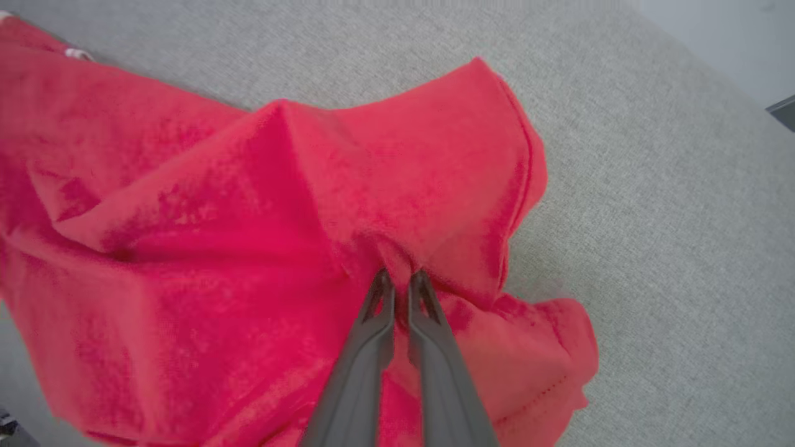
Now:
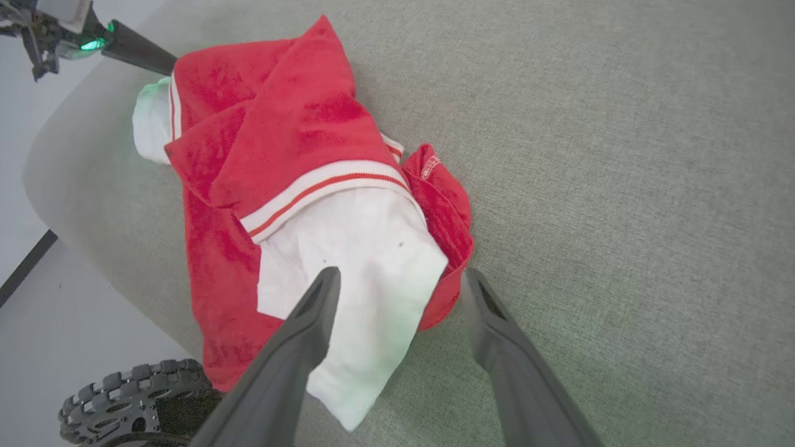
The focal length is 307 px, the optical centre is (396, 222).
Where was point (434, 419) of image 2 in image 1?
out of view
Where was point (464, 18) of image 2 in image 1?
[326, 83]
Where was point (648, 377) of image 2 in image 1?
out of view
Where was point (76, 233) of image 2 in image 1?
out of view
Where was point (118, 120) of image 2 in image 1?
out of view
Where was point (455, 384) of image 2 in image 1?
out of view
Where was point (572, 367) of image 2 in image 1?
out of view
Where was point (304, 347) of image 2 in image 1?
on the gripper
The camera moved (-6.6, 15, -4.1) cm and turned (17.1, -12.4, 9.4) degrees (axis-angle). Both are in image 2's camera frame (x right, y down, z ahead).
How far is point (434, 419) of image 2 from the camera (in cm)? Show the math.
Same point in image 1: out of view, so can't triangulate
Depth by eye ≈ 15.8 cm
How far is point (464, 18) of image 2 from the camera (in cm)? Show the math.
Same point in image 1: (326, 83)
Lens distortion: small
Without the rotation = (326, 83) rotated by (-17.1, 12.4, -9.4) degrees = (384, 192)
Parallax in y = 192 - 18 = 174 px
Pixels from centre = 192 - 222 = -30 px
Depth = (focal length × move down - pixels from centre × move ahead) / parallax = (307 × 15 - (-30) × (-4.1)) / 174 = (4605 - 123) / 174 = 4482 / 174 = 25.8 cm
